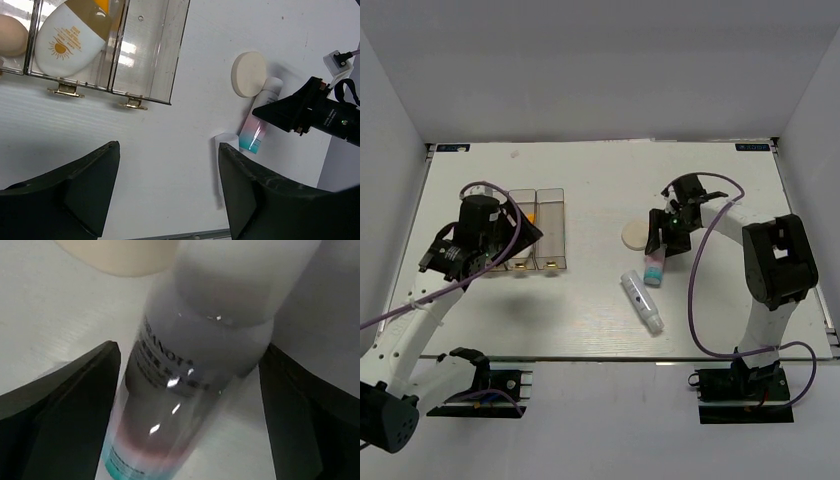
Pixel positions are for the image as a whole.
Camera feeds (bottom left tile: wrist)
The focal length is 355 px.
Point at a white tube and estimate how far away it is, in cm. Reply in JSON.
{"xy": [222, 298], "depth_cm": 10.1}
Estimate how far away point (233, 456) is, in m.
0.20
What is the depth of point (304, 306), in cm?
13.1
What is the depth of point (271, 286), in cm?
9.9
